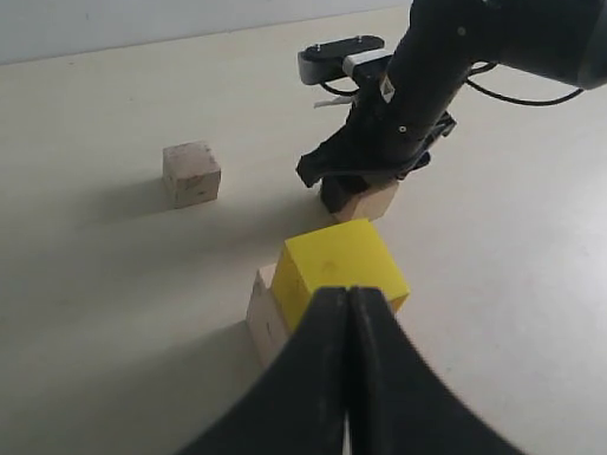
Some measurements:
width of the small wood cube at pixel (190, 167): 0.05 meters.
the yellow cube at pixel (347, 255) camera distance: 0.36 meters.
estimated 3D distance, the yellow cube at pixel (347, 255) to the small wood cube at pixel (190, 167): 0.20 meters.
